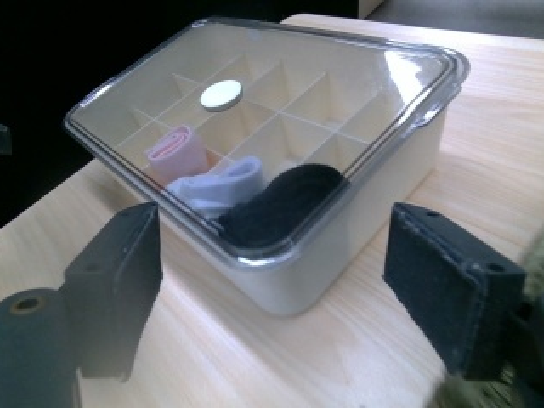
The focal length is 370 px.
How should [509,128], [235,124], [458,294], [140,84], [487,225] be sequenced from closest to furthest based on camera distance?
[458,294]
[487,225]
[509,128]
[235,124]
[140,84]

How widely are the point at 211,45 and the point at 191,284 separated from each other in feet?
0.926

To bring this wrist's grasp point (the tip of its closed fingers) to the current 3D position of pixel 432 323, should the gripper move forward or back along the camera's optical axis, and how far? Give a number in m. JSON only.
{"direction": "back", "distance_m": 0.030}

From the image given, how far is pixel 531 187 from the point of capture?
10.39 inches

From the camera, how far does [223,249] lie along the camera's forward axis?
0.191m

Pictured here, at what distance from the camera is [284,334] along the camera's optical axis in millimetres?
235

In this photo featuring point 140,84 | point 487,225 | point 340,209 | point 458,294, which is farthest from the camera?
point 140,84

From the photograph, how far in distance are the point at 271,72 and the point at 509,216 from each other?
0.232 m

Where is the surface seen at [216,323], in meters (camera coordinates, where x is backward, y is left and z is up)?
(-0.249, 0.038, -0.082)

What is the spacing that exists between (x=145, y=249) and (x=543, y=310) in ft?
0.256

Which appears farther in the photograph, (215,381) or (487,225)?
(487,225)

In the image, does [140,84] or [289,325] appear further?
[140,84]

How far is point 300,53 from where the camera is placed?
13.34 inches

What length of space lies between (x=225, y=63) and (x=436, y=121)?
269 millimetres

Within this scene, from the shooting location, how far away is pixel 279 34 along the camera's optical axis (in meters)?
0.340

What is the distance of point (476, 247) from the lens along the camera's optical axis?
0.253 ft

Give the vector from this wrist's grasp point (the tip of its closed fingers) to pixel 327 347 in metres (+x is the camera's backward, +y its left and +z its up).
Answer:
(-0.111, -0.033, -0.080)

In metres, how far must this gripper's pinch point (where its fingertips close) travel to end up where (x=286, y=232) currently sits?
0.077

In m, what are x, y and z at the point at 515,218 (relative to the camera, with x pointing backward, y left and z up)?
(-0.251, -0.157, -0.009)

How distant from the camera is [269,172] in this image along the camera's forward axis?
327mm

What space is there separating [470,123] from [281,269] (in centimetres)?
22.8

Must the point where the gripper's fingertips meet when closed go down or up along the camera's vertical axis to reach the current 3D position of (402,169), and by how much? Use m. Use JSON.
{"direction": "up", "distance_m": 0.028}

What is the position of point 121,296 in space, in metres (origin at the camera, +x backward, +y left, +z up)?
(-0.070, 0.029, -0.018)

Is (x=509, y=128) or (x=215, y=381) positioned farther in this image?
(x=509, y=128)

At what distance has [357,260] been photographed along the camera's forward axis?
0.841 ft

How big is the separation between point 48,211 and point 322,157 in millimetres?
300

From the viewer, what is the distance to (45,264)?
1.074 feet
